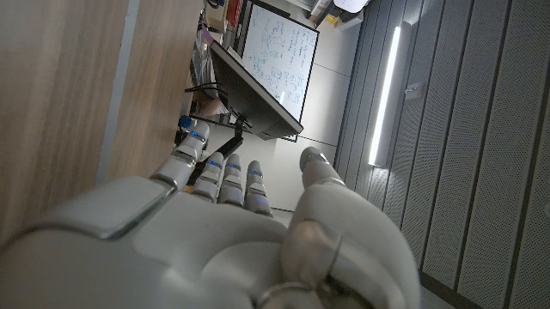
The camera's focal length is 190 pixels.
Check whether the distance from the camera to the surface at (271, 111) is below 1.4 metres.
yes
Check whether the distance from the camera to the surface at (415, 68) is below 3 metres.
yes
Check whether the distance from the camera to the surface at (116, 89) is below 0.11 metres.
no
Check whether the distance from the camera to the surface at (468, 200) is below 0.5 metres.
no
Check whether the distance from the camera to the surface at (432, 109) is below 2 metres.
yes
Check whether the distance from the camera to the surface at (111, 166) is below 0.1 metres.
no
